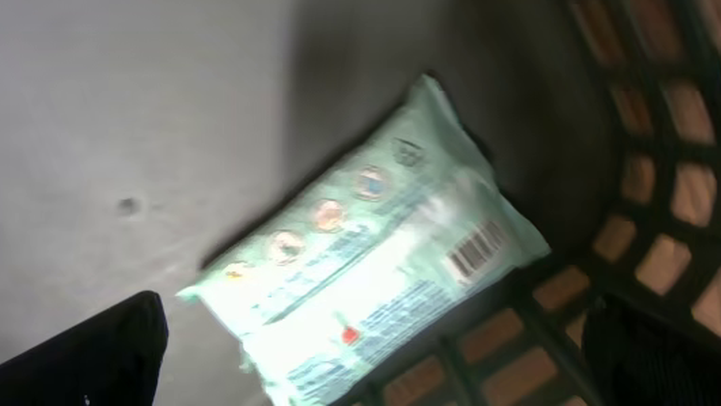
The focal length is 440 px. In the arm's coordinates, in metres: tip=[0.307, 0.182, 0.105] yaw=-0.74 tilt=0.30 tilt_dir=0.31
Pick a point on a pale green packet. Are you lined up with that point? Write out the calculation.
Pale green packet: pixel (401, 235)
Going straight down, the gripper lands at: (341, 222)
Gap right in the picture ≈ 0.021 m
Gap up in the picture ≈ -0.005 m
Picture right, in the arm's axes = (cos(yaw), sin(yaw)) = (cos(-0.74), sin(-0.74)) = (0.738, -0.674)
Picture up, in the arm's axes = (-sin(yaw), cos(yaw)) = (0.674, 0.738)
Move = gap right · picture right + gap up · picture up = 0.021 · (0.738, -0.674) + (-0.005) · (0.674, 0.738) = (0.012, -0.018) m
New position = tip + move = (0.307, 0.182) + (0.012, -0.018) = (0.319, 0.164) m
Length of the move = √(0.012² + (-0.018)²) = 0.022 m
Lined up (within 0.02 m)? 0.022 ≥ 0.02, so no
